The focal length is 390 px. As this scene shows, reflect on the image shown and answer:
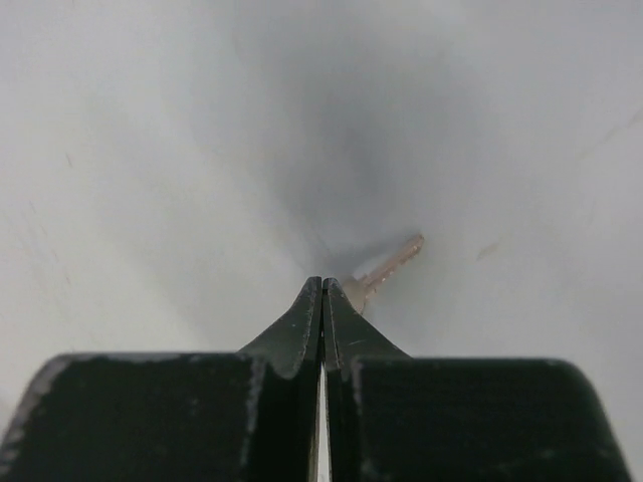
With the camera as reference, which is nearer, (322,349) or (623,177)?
(322,349)

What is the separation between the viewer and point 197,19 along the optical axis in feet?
0.54

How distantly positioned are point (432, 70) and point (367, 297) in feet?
0.31

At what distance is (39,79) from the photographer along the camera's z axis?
20.2cm

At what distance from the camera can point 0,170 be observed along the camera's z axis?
23.2 centimetres

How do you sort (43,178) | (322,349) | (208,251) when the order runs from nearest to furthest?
1. (322,349)
2. (208,251)
3. (43,178)

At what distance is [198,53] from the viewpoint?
168 mm

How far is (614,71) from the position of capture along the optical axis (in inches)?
4.81

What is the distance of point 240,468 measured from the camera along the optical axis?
31 millimetres

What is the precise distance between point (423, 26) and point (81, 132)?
0.575 feet

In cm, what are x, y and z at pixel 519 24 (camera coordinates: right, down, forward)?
(6.3, -7.2, 12.7)

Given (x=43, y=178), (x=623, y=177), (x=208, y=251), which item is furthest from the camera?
(x=43, y=178)

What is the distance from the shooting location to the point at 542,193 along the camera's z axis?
0.14 meters

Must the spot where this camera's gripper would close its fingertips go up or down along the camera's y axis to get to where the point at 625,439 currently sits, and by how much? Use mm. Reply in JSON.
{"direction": "down", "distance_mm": 62}

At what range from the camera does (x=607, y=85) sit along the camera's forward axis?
12.4 cm

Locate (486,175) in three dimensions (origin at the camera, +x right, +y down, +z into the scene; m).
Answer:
(0.059, -0.025, 0.144)

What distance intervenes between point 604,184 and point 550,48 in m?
0.05

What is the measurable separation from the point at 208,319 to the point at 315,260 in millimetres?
76

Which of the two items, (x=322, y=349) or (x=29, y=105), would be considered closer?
(x=322, y=349)

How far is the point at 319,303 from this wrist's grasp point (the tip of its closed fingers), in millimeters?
34

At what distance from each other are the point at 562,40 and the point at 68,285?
280 mm

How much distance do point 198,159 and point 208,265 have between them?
0.05 m

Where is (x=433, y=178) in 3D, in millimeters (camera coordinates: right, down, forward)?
(41, -25, 151)

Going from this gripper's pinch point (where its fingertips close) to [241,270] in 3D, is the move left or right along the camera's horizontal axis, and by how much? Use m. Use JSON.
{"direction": "left", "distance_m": 0.041}

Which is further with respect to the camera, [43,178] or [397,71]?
[43,178]

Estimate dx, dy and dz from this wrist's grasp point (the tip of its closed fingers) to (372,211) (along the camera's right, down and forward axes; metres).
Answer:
(0.020, -0.030, 0.013)

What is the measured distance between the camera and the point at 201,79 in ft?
0.56
